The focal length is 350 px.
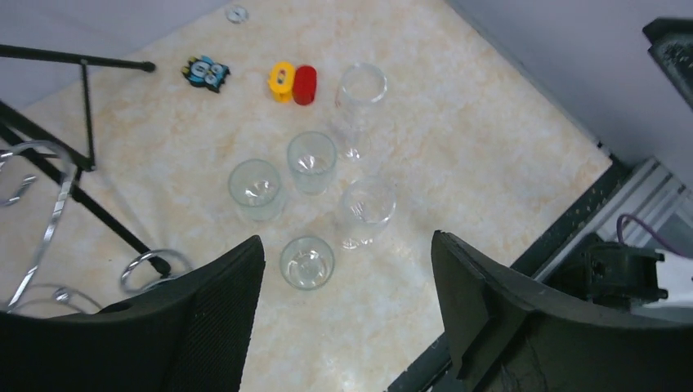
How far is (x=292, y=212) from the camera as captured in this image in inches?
22.25

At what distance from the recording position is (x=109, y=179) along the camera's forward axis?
550mm

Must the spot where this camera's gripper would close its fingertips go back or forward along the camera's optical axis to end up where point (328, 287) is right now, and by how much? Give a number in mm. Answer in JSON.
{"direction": "forward", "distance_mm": 388}

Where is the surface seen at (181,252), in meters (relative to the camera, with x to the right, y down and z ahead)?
(-0.257, 0.085, 0.529)

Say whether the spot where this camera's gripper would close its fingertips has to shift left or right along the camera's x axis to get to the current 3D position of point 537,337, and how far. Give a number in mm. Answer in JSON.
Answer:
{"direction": "right", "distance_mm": 36}

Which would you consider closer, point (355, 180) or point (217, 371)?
point (217, 371)

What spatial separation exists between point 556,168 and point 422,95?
278 millimetres

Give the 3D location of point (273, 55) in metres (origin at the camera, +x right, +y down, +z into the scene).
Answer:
(-0.146, -0.261, 0.652)

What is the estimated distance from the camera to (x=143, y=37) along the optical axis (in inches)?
24.25

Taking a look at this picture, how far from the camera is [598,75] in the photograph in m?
0.65

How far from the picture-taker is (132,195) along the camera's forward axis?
0.55 meters

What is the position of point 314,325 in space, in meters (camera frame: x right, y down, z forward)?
(-0.056, 0.190, 0.518)

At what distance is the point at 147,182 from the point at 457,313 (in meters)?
0.57

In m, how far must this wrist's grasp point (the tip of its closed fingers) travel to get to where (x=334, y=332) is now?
0.41

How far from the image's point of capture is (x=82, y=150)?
56.0cm

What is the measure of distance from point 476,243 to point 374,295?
0.19 m

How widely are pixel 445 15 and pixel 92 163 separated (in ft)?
2.29

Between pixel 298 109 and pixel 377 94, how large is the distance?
22.1cm

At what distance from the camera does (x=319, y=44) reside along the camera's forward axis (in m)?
0.67

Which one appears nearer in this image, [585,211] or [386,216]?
[386,216]

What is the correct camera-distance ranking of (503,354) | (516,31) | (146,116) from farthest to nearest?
(516,31), (146,116), (503,354)

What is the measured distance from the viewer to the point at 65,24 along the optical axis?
521 millimetres

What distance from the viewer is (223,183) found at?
1.864 ft

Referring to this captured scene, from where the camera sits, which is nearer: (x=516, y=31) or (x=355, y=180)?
(x=355, y=180)

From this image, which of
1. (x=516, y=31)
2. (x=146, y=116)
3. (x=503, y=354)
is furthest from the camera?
(x=516, y=31)

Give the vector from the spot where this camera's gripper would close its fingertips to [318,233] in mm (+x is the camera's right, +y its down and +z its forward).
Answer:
(-54, 41, 411)

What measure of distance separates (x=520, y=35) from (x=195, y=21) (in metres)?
0.64
